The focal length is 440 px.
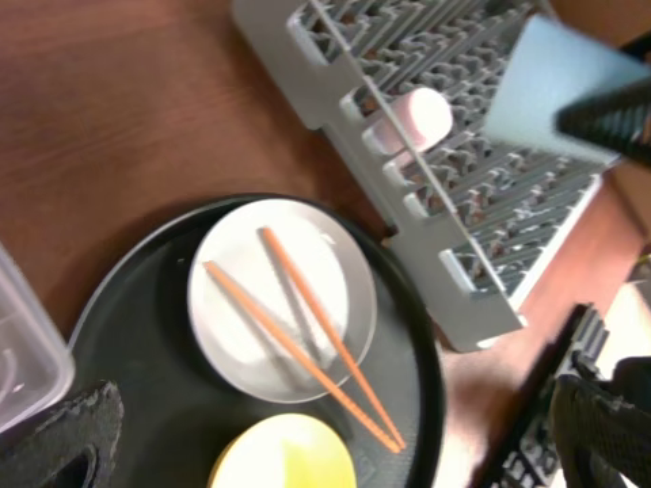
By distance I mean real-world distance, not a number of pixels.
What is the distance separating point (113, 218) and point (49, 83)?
0.421ft

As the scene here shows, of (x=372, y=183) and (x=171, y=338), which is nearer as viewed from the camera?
(x=171, y=338)

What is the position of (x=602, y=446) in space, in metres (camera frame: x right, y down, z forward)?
(0.050, 0.036, 0.076)

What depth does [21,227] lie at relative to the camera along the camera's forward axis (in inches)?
13.21

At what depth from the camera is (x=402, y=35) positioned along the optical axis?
1.989ft

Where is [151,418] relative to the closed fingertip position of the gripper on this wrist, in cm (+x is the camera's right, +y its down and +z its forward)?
(-13.6, 10.0, 24.5)

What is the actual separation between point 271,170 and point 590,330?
1.706 feet

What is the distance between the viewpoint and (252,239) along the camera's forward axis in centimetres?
42.1

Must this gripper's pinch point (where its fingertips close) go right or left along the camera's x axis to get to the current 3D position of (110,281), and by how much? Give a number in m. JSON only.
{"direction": "left", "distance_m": 0.166}

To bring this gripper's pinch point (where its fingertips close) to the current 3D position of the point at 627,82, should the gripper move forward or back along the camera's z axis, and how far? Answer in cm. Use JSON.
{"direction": "forward", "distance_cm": 15.7}

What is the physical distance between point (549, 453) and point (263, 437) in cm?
36.2

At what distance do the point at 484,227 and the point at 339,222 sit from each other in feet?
0.735

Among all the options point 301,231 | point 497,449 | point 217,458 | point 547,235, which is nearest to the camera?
point 217,458

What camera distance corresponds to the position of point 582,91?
25.1 centimetres

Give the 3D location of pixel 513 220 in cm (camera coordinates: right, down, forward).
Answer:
(26.8, -3.4, 61.8)

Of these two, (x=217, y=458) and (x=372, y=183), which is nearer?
(x=217, y=458)

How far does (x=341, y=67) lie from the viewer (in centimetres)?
43.4

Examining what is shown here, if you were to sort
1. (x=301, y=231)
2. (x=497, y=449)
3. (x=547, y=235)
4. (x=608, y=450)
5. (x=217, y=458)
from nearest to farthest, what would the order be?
(x=608, y=450)
(x=217, y=458)
(x=301, y=231)
(x=497, y=449)
(x=547, y=235)

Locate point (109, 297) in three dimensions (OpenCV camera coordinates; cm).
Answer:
(-16.8, 4.2, 34.6)

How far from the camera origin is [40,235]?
1.118 ft

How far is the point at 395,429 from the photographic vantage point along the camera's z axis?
0.437 m

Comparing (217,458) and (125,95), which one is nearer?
(217,458)

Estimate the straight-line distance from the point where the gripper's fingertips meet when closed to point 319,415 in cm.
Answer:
33.7

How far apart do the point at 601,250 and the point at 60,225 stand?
0.806 m

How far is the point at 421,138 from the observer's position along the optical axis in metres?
0.450

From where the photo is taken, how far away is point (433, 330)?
0.487m

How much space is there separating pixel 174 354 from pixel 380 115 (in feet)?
0.956
